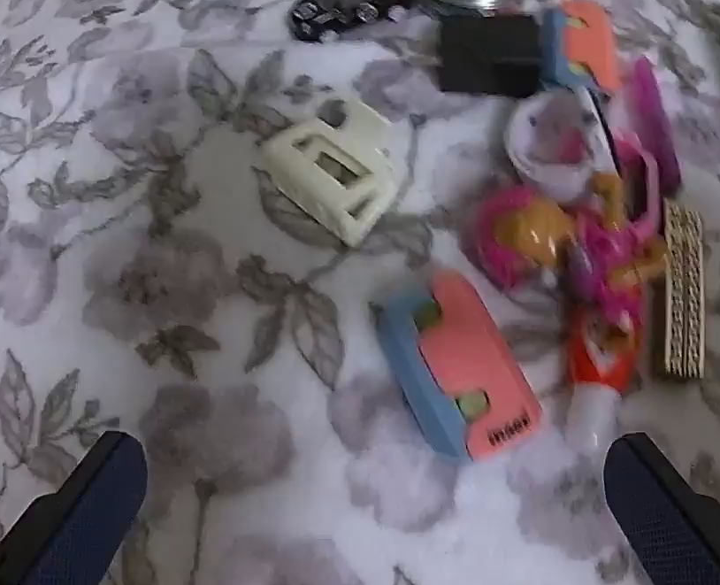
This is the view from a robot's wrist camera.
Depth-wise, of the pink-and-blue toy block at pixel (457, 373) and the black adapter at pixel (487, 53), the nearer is the pink-and-blue toy block.
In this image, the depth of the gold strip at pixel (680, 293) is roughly 205mm.
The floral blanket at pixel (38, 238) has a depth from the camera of 254mm.
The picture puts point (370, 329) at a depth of 221mm.
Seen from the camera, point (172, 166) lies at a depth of 261mm.
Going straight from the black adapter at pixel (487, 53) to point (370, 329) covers 142mm.
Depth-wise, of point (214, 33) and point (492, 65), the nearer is point (492, 65).
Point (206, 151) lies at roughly 262mm from the camera.
